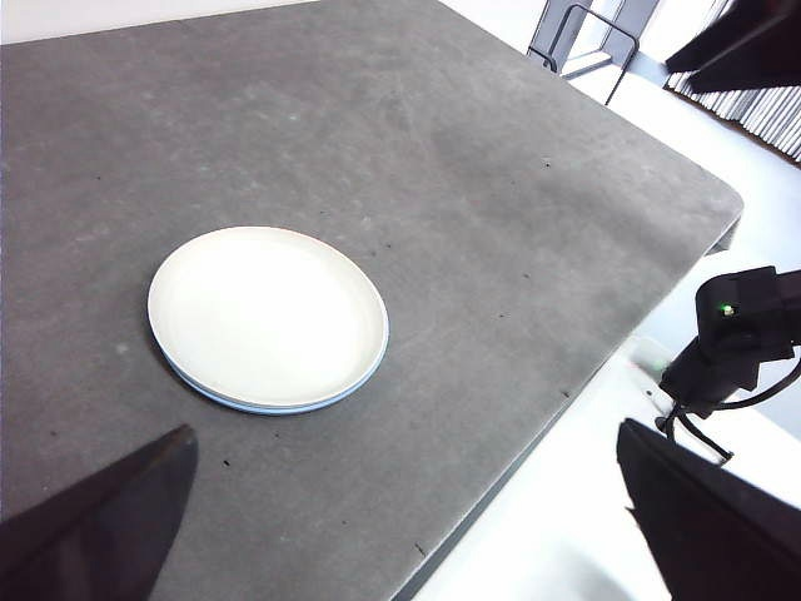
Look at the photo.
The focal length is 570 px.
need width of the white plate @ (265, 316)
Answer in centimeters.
21.0 cm
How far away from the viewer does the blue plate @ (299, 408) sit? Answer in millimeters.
471 mm
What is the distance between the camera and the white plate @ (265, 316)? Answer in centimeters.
52.9 cm
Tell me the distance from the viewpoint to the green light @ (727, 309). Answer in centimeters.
51.2 cm
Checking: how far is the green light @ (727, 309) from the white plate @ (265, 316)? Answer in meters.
0.419 m
